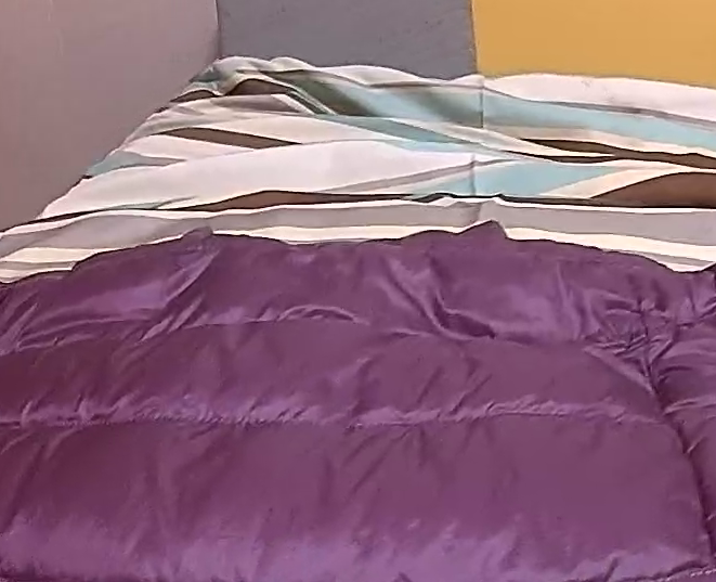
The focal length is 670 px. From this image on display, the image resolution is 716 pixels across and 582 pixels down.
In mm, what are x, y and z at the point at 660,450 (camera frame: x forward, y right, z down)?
(161, 81, 40)

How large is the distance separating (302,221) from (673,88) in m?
0.649

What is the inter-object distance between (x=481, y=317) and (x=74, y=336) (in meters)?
0.157

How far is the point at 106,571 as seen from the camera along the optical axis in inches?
5.50

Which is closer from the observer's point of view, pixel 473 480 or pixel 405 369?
pixel 473 480

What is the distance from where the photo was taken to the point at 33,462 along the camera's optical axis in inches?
6.76

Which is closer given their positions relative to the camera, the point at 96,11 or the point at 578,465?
the point at 578,465

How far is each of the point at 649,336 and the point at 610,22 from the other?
30.41 inches

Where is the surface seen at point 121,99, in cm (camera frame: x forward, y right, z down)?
(139.4, -52.0, -44.9)

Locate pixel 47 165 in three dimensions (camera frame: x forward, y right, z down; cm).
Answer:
(151.9, -76.2, -34.4)

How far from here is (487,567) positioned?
5.18 inches

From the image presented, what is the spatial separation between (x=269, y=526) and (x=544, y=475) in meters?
0.067

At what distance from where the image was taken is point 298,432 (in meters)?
0.172

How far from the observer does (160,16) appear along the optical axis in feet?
4.206

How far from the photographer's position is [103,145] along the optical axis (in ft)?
4.803

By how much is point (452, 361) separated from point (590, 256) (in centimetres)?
11.0

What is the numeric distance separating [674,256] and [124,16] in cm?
129.8

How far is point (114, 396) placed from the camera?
0.189 m

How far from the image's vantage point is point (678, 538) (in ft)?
0.436

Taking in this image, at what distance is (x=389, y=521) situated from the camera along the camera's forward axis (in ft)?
0.465

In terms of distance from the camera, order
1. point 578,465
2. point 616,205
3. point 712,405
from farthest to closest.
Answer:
point 616,205
point 712,405
point 578,465

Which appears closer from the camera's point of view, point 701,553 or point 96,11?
point 701,553

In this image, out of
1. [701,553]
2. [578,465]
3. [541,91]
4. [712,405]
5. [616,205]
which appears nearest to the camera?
[701,553]
